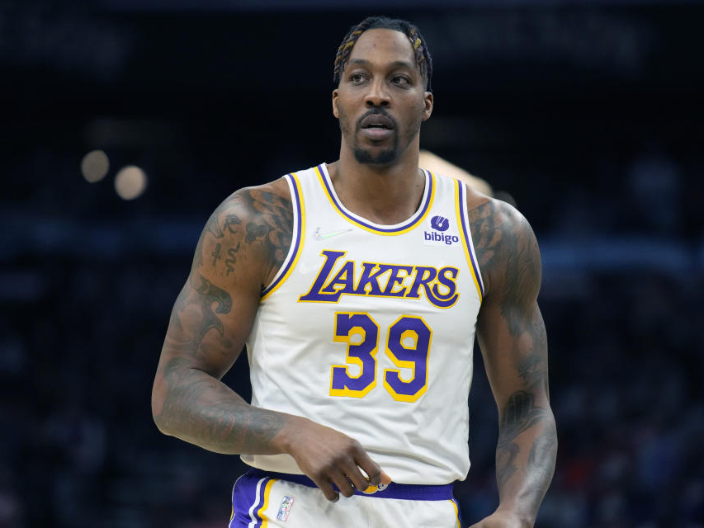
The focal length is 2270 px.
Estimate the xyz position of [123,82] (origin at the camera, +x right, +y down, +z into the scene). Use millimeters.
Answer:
(-2731, -2174, 27058)

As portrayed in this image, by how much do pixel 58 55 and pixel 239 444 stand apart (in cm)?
2009

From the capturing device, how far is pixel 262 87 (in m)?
27.4

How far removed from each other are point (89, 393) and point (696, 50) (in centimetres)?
986

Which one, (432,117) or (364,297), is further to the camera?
(432,117)

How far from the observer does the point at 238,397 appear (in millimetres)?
7288

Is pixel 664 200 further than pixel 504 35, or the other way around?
pixel 664 200

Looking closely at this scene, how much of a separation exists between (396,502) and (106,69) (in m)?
19.9

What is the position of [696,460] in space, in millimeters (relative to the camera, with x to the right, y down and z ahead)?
(3674, 2101, 24194)

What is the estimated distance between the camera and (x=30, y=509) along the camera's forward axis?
87.4 feet

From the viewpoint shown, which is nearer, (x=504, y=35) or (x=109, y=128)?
(x=504, y=35)

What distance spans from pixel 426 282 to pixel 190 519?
1795cm

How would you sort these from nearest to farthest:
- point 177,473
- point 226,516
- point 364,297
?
point 364,297, point 226,516, point 177,473

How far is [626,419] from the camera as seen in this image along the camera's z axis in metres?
25.5

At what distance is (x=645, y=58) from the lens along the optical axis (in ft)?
84.6

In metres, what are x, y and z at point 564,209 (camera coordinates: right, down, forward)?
(2.93, -0.76, 31.18)

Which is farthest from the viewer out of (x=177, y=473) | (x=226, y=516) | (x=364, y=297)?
(x=177, y=473)

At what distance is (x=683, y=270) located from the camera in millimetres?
28648

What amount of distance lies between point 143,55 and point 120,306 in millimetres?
6756

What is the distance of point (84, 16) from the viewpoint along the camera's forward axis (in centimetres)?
2600

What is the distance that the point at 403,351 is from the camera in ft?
24.8

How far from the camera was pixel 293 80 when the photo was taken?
27186 millimetres

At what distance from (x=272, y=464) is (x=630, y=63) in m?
18.8
